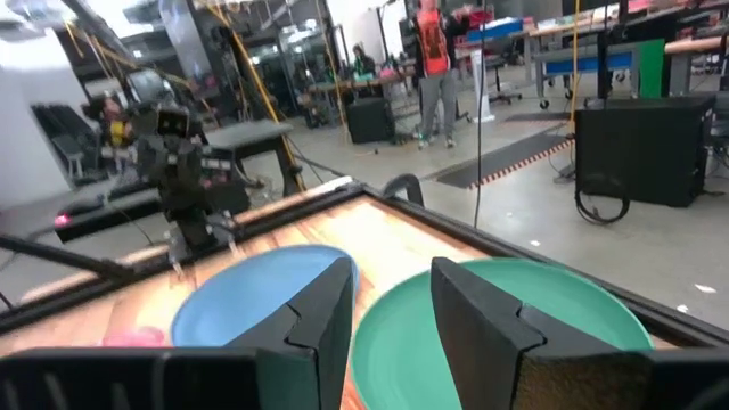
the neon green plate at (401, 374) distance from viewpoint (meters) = 0.36
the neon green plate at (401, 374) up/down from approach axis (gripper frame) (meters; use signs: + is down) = 0.22
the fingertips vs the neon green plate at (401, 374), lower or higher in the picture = higher
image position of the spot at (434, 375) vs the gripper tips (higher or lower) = lower
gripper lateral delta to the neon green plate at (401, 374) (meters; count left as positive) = -0.03
